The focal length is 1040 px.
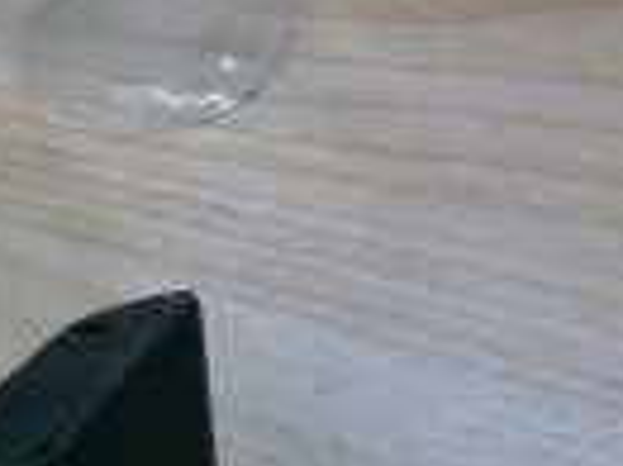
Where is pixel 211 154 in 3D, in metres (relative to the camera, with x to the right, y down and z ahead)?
(-0.015, -0.012, 0.172)

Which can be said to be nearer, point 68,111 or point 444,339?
point 444,339

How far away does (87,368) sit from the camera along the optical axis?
82 millimetres

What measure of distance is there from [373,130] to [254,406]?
0.05 m

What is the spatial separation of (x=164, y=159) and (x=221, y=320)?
0.03 m

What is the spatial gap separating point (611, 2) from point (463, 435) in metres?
0.09

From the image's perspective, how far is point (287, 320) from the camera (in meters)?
0.15

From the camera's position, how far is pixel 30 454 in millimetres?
71

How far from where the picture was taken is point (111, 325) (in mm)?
91

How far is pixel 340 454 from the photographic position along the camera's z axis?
0.445 ft

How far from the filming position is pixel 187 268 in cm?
15.9

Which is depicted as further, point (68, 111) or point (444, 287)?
point (68, 111)

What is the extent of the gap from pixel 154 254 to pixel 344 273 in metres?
0.03

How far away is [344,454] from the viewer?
136 millimetres

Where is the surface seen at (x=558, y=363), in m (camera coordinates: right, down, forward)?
(0.034, 0.018, 0.138)

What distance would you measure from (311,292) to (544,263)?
0.03m

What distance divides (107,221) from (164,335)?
81 mm

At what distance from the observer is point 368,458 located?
0.442ft

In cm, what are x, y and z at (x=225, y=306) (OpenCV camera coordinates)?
(-1.1, 1.1, 15.4)

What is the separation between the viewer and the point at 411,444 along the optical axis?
134 millimetres

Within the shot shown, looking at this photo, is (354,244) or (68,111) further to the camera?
(68,111)
